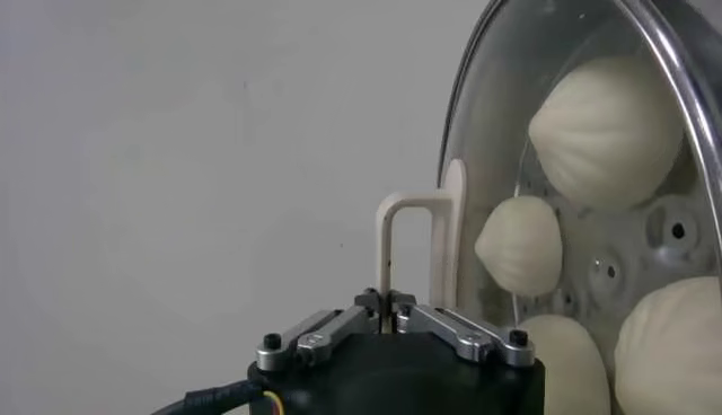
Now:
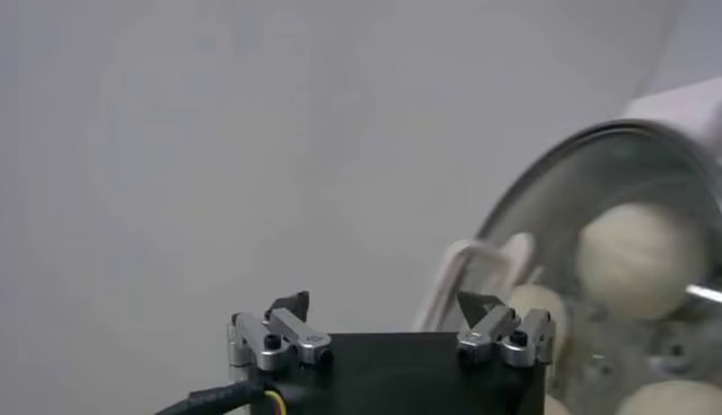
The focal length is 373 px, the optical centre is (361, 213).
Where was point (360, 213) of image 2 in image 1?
[328, 187]
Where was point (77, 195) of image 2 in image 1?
[55, 269]
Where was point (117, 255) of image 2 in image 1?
[117, 310]
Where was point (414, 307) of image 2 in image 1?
[417, 258]
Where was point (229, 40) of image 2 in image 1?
[126, 59]
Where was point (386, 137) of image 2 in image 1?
[324, 99]
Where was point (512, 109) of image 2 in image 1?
[447, 17]
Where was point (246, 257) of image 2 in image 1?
[236, 270]
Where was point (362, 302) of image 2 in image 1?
[365, 272]
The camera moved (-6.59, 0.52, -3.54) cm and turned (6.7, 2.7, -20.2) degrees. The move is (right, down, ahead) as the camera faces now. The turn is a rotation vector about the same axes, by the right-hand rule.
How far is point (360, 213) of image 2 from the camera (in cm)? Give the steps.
In image 1: (328, 187)
Lens distortion: small
Corrected for the turn = (328, 187) rotated by (-6.7, -2.7, 20.2) degrees = (314, 217)
Parallax in x = 314 - 360 = -46 px
Pixels from centre = 314 - 361 = -47 px
Depth = (focal length × move right - pixels from centre × move ahead) / parallax = (373 × (-6.59) - (-47) × (-3.54)) / (-46) = (-2458.07 - 166.38) / (-46) = -2624.45 / (-46) = 57.1 cm
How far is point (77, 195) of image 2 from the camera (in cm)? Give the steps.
In image 1: (55, 269)
Lens distortion: small
Corrected for the turn = (55, 269) rotated by (-6.7, -2.7, 20.2) degrees = (14, 198)
Parallax in x = 14 - 77 = -63 px
Pixels from centre = 14 - 361 = -347 px
Depth = (focal length × move right - pixels from centre × move ahead) / parallax = (373 × (-6.59) - (-347) × (-3.54)) / (-63) = (-2458.07 - 1228.38) / (-63) = -3686.45 / (-63) = 58.5 cm
